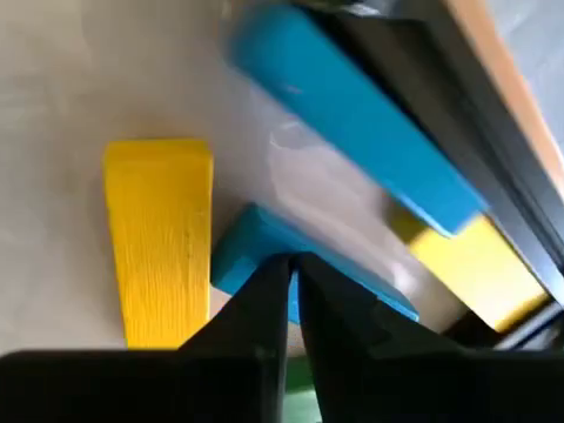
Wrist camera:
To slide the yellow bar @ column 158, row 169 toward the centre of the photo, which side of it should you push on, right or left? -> Left
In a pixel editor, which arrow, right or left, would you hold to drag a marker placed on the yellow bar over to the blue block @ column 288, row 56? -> Right
